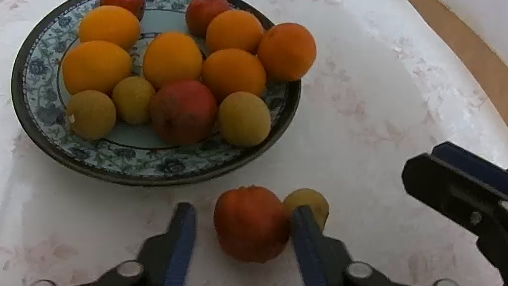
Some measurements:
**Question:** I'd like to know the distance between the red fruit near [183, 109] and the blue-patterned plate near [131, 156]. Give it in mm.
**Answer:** About 35 millimeters apart.

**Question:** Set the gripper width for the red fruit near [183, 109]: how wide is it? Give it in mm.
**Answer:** 31 millimeters, roughly.

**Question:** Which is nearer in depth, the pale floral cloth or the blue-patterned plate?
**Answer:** The closer one is the blue-patterned plate.

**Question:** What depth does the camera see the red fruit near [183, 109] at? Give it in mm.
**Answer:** Depth: 132 millimeters.

